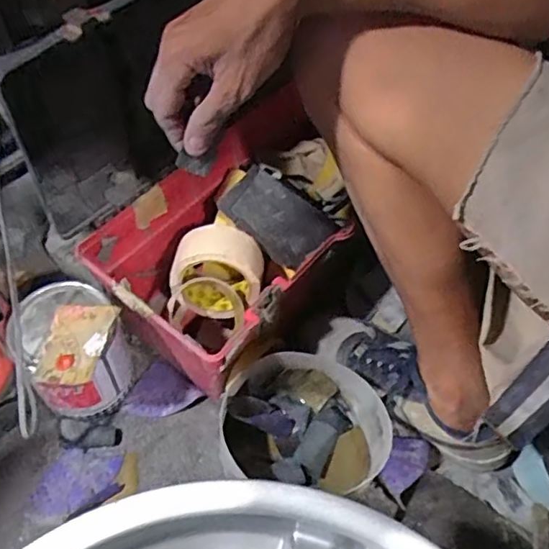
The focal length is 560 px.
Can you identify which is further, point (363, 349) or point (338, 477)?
point (363, 349)

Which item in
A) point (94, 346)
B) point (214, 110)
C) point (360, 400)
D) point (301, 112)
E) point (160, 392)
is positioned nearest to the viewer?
point (214, 110)

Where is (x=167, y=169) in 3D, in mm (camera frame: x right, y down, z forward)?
(-121, -119, 635)

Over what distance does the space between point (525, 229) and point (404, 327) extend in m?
0.313

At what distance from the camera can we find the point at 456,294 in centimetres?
51.9

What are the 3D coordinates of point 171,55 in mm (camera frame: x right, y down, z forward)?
(-68, -145, 372)

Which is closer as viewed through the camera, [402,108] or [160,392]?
[402,108]

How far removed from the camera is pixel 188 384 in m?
0.645

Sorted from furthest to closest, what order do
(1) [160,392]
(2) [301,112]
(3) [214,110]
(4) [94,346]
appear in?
(2) [301,112]
(1) [160,392]
(4) [94,346]
(3) [214,110]

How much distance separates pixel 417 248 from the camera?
0.492 meters

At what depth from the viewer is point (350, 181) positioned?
0.482 m

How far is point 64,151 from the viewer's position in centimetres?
51.6

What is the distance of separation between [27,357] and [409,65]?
0.415 m

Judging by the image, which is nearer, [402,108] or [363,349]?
[402,108]

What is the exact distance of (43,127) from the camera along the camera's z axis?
481mm

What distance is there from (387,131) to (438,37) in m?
0.072

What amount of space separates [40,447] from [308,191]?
44.9 cm

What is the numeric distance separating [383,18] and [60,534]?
40.9 cm

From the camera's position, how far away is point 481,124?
0.401 m

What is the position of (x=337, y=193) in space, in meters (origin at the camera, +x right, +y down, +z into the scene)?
(0.079, -0.102, 0.712)

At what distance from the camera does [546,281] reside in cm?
42.1

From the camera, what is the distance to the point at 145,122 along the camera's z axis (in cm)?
57.9

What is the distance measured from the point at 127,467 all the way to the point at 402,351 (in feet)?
1.049
